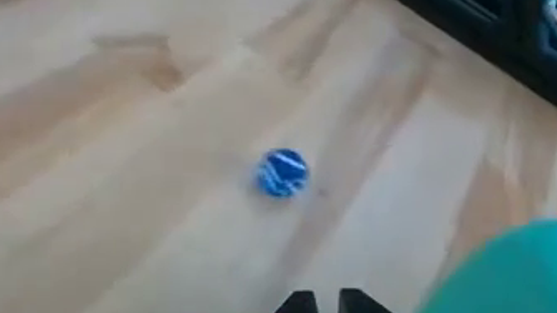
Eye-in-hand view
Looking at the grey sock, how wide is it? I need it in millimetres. not in frame
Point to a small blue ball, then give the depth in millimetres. (281, 173), 211 millimeters
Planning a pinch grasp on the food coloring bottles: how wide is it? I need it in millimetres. food coloring bottles not found
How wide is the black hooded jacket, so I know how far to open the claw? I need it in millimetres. not visible
